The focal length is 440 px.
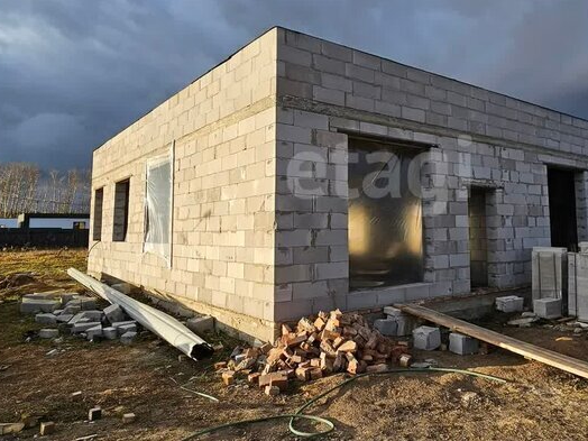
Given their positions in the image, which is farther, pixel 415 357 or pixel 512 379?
pixel 415 357

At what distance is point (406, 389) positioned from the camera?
14.6 ft

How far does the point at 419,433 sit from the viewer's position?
3.52 metres

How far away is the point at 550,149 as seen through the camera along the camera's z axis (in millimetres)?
9127

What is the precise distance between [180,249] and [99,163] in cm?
751

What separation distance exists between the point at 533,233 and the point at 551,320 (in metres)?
2.25

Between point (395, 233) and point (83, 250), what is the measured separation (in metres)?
25.2

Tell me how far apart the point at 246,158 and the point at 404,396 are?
13.5 feet

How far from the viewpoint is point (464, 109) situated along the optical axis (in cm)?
787

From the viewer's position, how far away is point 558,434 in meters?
3.27

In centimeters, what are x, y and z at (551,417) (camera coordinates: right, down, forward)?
(230, 177, 356)

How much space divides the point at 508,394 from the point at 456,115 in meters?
5.29

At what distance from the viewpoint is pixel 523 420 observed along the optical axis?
357 cm

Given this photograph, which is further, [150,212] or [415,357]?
[150,212]

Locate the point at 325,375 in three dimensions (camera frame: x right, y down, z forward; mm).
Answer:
(400, 1764, 5031)

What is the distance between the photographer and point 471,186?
8006 mm

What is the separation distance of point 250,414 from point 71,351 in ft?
13.3

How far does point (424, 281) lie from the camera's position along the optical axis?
23.6ft

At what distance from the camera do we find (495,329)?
22.4 feet

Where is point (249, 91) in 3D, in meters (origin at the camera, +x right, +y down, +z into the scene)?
(-0.60, -1.94, 6.85)

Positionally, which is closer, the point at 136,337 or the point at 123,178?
the point at 136,337

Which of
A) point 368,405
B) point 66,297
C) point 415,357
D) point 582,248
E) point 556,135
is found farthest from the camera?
point 66,297

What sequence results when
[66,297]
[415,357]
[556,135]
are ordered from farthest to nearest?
[66,297] → [556,135] → [415,357]
